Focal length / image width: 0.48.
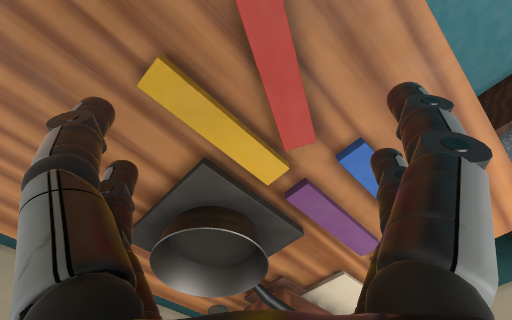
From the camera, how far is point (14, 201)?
417 millimetres

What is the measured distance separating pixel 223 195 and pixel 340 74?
229 millimetres

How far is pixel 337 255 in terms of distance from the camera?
0.519 m

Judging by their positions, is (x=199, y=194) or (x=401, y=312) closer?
(x=401, y=312)

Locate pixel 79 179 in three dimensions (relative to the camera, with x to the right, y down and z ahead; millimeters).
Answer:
(-47, 5, 69)

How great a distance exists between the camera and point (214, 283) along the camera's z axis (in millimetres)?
456

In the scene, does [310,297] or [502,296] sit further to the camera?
[502,296]

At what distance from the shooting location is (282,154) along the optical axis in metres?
0.376

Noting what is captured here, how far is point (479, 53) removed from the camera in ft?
3.514

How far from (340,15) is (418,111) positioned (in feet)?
0.750

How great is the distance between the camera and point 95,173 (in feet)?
0.265

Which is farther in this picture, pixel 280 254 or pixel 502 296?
pixel 502 296

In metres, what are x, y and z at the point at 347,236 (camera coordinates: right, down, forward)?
(0.163, 0.137, 0.458)

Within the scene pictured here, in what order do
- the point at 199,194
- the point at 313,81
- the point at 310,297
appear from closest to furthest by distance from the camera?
1. the point at 313,81
2. the point at 199,194
3. the point at 310,297

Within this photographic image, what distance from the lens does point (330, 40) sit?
11.39 inches

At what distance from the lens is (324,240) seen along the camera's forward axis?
1.612ft

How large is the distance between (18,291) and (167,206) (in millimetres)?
366

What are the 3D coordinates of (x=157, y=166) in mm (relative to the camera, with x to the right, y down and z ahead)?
(-147, 10, 383)

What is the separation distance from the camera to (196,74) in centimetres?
30.8

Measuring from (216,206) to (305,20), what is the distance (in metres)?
0.273

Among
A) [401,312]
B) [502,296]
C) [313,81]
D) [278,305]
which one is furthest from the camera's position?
[502,296]

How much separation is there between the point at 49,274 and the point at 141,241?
444 millimetres

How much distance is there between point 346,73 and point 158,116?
9.61 inches
